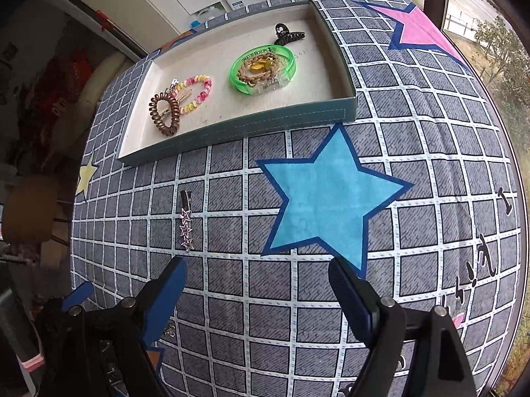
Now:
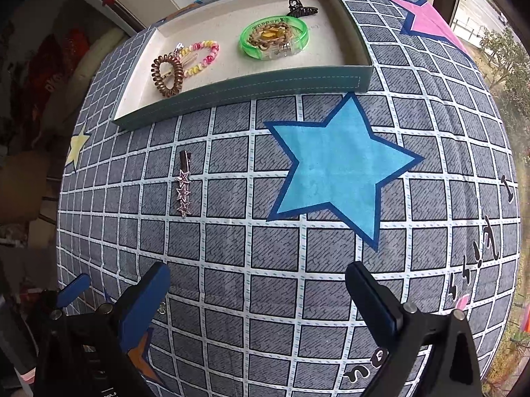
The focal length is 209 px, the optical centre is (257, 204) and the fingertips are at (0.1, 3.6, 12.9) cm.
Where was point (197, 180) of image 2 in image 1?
[198, 217]
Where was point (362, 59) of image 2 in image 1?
[347, 87]
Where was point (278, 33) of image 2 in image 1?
[266, 65]
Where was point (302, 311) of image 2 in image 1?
[295, 335]
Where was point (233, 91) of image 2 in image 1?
[225, 132]
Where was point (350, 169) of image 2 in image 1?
[338, 204]
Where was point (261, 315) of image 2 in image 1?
[259, 339]
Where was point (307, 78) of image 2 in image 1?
[293, 116]
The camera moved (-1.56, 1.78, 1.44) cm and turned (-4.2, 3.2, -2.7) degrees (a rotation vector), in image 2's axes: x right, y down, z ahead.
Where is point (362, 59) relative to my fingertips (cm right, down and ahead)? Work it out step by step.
Match in image 1: (347, 87)
Lens distortion: too large to triangulate
Estimated depth ≈ 13.4 cm
Right of the camera ≈ 9.4 cm
Down from the camera ≈ -13.0 cm
From the fingertips = (right, down, depth) - fingertips = (9.4, -13.0, 13.4) - (0.1, 3.6, 12.9) = (9.3, -16.6, 0.5) cm
Is that point where the fingertips would close? no
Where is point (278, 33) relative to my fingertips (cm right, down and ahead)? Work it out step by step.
Match in image 1: (266, 65)
Lens distortion: too large to triangulate
Estimated depth ≈ 17.1 cm
Right of the camera ≈ 2.4 cm
Down from the camera ≈ -18.9 cm
From the fingertips = (right, down, depth) - fingertips = (2.4, -18.9, 17.1) - (0.1, 3.6, 12.9) = (2.3, -22.5, 4.2) cm
Is that point where the fingertips would close? no
